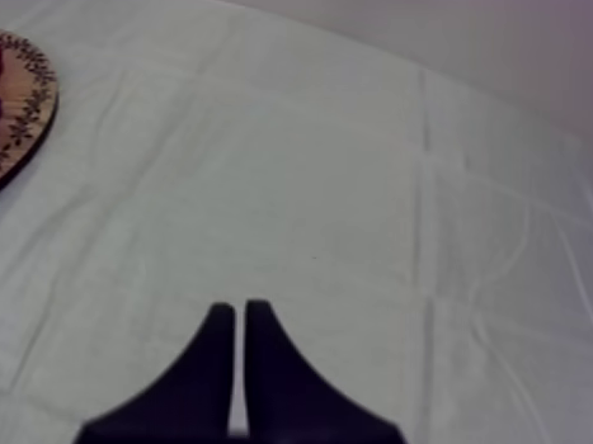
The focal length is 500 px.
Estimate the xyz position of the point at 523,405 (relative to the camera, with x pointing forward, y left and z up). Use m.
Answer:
(0.308, -0.164, -0.129)

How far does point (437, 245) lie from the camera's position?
39.3 cm

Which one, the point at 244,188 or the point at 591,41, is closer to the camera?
the point at 244,188

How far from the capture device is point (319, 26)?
0.594 m

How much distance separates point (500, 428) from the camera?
292 mm

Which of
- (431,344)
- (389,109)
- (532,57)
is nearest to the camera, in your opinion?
(431,344)

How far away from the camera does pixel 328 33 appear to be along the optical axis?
592 millimetres

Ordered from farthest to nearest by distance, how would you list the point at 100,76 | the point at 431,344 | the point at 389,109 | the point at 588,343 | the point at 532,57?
the point at 532,57 → the point at 389,109 → the point at 100,76 → the point at 588,343 → the point at 431,344

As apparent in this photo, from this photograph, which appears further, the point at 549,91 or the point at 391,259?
the point at 549,91

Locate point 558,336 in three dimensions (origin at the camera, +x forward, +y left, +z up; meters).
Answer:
(0.362, -0.219, -0.094)

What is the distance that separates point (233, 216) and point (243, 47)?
0.250m

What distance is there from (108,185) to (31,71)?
17.0 centimetres

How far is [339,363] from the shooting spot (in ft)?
0.978

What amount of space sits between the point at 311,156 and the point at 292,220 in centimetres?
8.0

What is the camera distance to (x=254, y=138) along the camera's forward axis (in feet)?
1.380

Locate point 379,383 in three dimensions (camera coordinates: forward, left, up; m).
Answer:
(0.296, -0.053, -0.101)

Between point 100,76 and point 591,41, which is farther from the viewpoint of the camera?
point 591,41

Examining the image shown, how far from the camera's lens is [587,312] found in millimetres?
391

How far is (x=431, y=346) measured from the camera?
0.323 meters

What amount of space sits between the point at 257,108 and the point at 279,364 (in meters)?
0.392

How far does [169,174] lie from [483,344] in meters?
0.268

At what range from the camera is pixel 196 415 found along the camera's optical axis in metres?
0.062

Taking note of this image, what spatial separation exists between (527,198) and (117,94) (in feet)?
1.376
